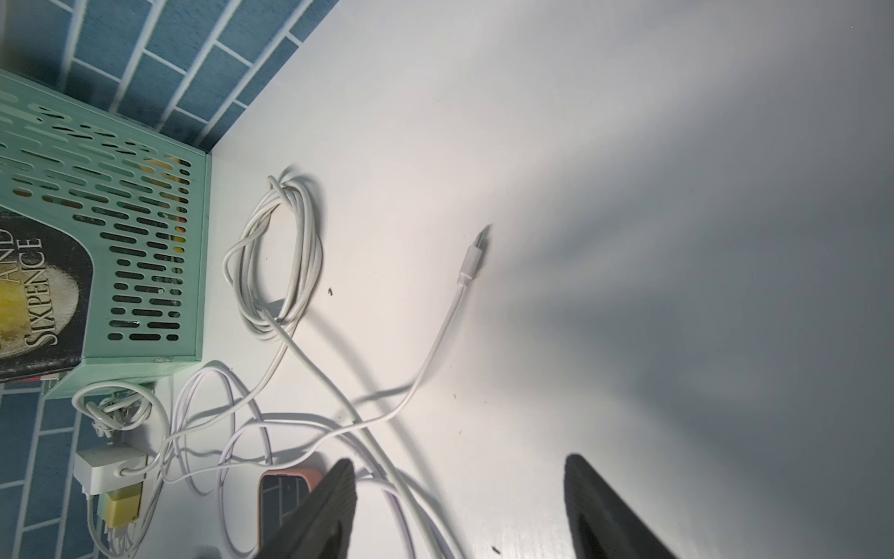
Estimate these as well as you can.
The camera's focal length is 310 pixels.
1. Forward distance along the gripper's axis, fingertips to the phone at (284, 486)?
72 millimeters
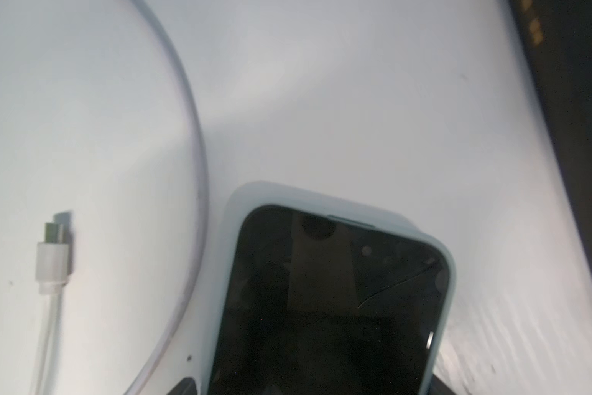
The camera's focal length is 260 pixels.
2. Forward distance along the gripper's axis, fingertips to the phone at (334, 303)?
7 millimeters
